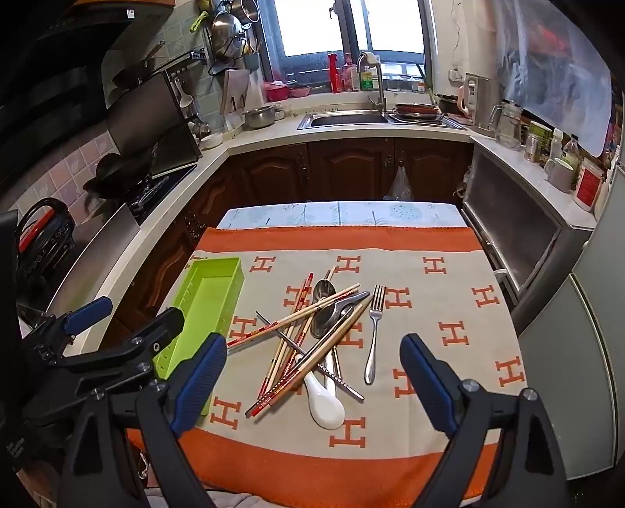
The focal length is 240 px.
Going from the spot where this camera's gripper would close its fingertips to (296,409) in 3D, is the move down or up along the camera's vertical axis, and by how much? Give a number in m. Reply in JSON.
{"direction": "down", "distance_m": 0.154}

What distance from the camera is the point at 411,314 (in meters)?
0.364

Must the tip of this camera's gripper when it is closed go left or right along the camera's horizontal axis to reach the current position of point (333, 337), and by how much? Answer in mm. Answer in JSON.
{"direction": "right", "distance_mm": 30}

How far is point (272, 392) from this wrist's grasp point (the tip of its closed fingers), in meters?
0.206

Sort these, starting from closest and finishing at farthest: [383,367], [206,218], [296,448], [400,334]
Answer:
[296,448]
[383,367]
[400,334]
[206,218]

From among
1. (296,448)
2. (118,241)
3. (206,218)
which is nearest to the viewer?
(296,448)

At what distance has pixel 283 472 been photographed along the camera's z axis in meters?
0.221

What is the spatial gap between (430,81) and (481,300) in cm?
149.7

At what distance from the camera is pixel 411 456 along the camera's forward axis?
0.213 meters

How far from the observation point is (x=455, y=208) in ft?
1.844

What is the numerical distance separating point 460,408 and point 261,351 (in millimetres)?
330

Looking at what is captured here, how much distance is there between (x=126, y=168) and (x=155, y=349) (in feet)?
2.562

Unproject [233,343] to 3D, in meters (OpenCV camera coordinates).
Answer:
(-0.126, 0.118, 0.353)

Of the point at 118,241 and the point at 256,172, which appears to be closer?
the point at 118,241

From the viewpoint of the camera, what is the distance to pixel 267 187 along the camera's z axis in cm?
104.7

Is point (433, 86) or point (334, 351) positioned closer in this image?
point (334, 351)

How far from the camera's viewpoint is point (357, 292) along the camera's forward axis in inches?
16.00

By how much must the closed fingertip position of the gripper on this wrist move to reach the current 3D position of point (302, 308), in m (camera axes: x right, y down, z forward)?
(-0.019, 0.030, 0.276)

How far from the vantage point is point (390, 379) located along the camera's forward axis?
0.297 metres

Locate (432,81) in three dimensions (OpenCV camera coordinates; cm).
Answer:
(76.7, -120.5, 103.5)

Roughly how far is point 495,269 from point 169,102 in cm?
140.1

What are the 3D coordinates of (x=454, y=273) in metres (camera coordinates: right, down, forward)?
(0.276, 0.009, 0.407)

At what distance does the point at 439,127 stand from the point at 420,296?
878 mm

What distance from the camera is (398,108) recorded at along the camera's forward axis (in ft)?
3.073

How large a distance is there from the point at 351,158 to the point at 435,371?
0.996 metres

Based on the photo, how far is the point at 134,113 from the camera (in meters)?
0.638

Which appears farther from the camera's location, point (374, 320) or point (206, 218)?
point (206, 218)
